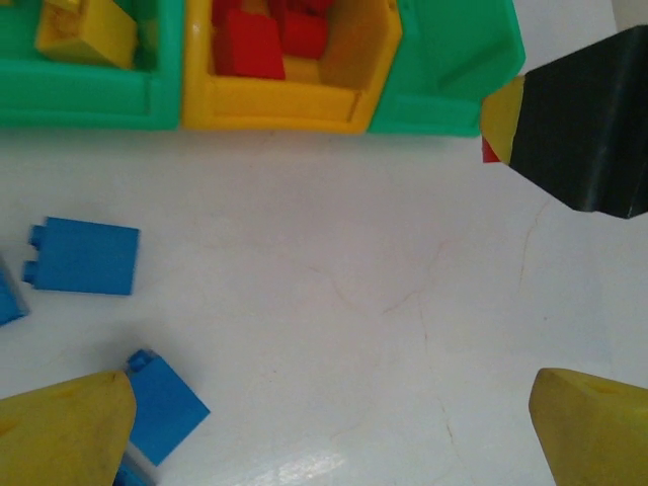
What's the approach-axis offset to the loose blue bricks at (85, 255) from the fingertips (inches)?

Roughly 3.4 in.

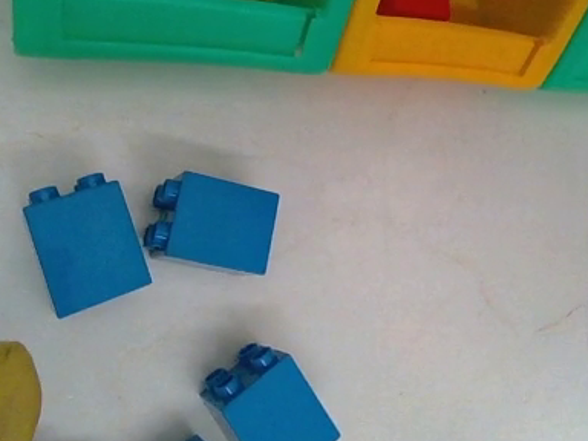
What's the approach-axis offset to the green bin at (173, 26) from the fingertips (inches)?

Roughly 5.9 in.

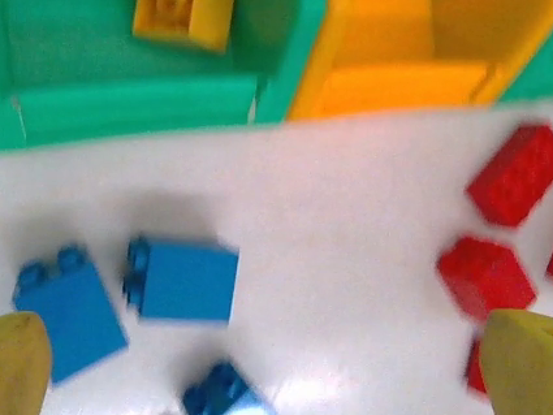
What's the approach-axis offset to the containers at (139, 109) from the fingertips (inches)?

Roughly 4.4 in.

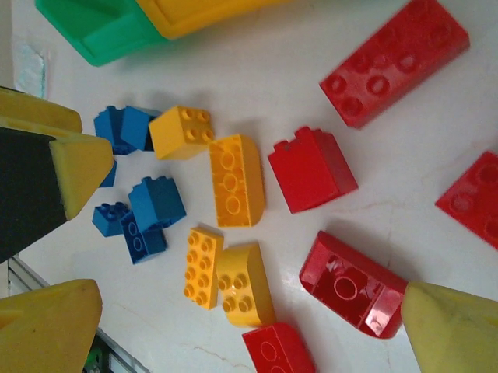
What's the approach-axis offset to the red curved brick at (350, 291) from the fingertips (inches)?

Roughly 2.2 in.

